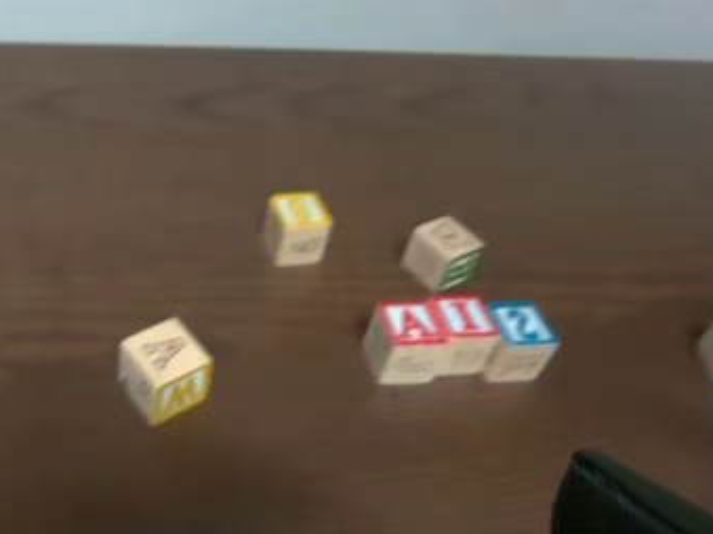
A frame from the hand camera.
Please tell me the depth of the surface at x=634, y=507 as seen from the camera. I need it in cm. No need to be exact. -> about 9 centimetres
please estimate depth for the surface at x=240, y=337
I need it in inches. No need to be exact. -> about 14 inches
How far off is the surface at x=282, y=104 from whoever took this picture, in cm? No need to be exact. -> about 55 centimetres
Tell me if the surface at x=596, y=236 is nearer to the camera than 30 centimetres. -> nope
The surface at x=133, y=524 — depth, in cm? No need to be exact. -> about 27 centimetres
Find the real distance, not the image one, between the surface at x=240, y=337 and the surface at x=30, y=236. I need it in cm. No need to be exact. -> about 14 centimetres
